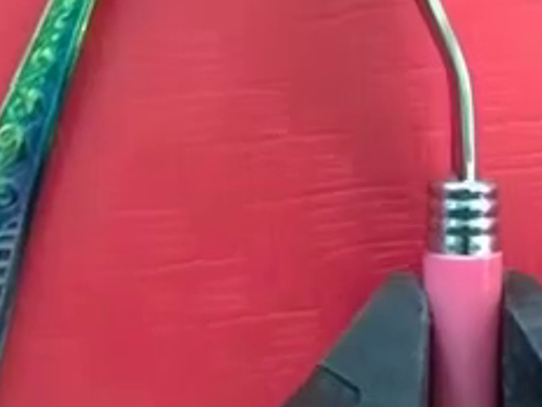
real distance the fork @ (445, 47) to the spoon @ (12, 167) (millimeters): 59
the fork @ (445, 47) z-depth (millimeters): 96
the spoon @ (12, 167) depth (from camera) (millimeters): 107
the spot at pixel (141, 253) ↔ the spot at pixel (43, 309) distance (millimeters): 15
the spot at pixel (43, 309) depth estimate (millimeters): 109
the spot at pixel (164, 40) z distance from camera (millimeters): 107
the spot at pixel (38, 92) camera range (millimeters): 107
